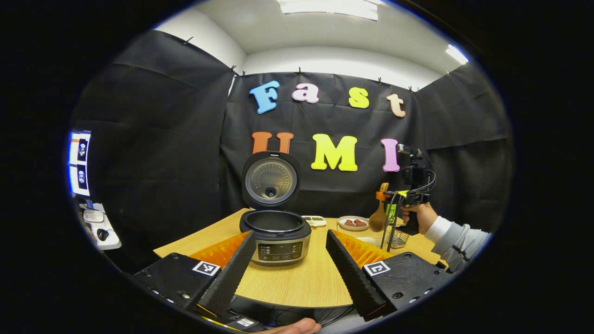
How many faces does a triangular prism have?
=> Five faces
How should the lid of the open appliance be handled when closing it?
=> Push it down gently until it latches, keeping fingers clear of the rim.
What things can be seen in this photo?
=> Rice cooker, wooden table, colorful letters, black curtains, gripper jaws, a person's hand
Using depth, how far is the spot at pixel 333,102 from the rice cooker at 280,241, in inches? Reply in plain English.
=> distance from the spot at pixel 333,102 to the rice cooker at 280,241 is roughly 44.2 inches
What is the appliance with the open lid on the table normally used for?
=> It is normally used for cooking rice.
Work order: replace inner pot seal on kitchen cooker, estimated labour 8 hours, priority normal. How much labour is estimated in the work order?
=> The work order estimates 8 hours of labour.
